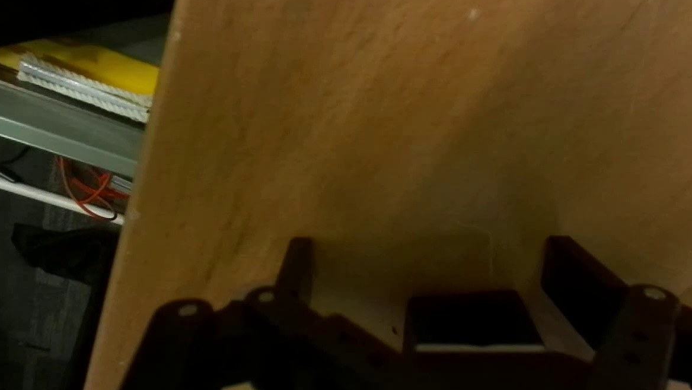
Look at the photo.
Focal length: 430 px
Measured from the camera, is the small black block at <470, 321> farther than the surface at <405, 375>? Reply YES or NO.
YES
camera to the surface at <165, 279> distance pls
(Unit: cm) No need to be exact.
Maybe 16 cm.
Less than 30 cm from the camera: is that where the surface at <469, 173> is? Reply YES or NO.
YES
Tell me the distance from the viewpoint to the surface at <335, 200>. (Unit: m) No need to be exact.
Depth: 0.14 m.
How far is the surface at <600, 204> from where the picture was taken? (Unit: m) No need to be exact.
Around 0.15 m.
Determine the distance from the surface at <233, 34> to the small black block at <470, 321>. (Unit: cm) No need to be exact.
They're about 13 cm apart.
